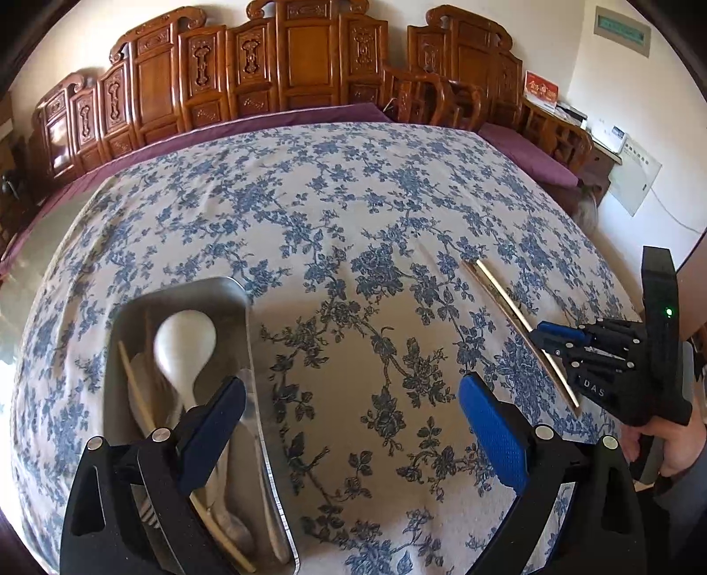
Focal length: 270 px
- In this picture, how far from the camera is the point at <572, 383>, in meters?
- 0.157 meters
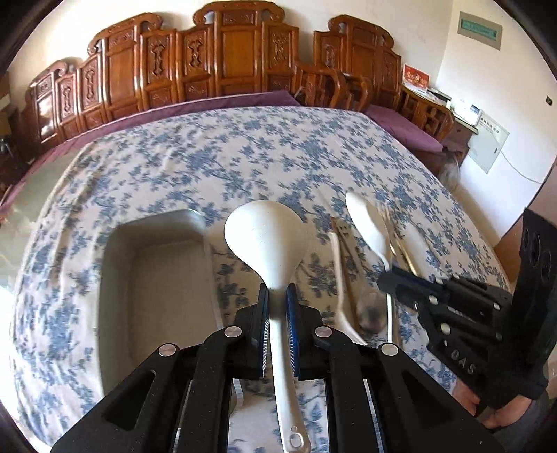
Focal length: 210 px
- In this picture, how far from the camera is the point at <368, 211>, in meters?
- 0.151 meters
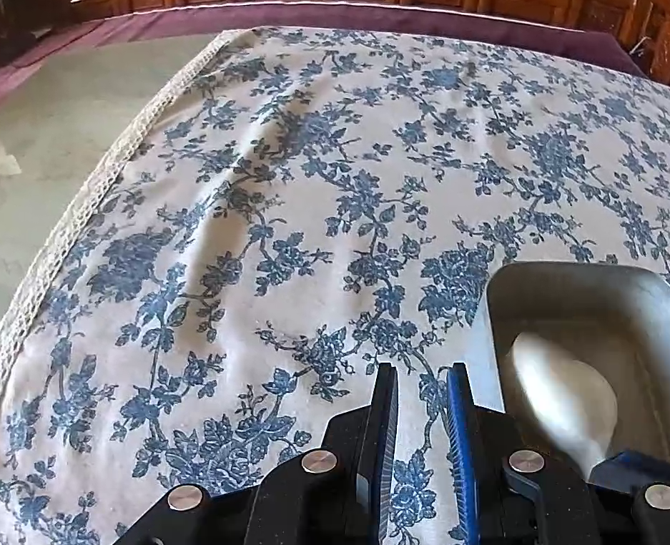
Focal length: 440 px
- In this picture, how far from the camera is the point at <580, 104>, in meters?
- 0.448 meters
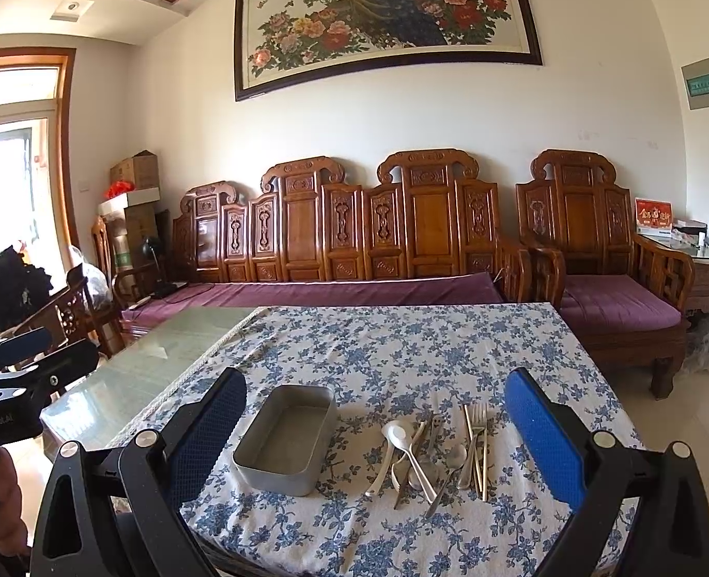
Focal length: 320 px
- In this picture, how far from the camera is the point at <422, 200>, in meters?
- 1.549 meters
